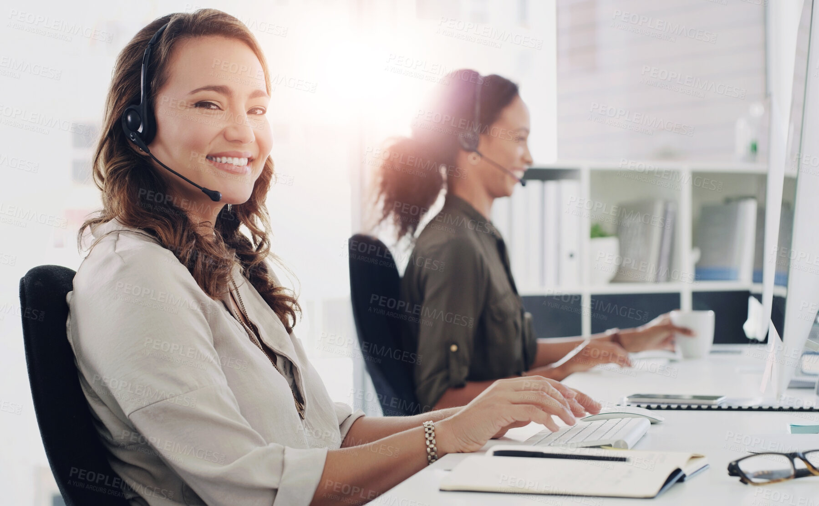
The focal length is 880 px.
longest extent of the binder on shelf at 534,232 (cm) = 26.6
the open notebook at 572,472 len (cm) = 27.3
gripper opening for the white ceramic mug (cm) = 8.0
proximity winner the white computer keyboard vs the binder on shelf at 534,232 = white computer keyboard
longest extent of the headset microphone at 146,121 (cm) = 21.2
